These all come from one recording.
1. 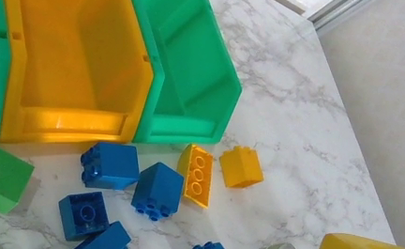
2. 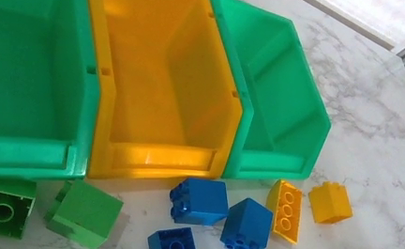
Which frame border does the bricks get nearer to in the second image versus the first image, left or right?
right
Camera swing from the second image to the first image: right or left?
right
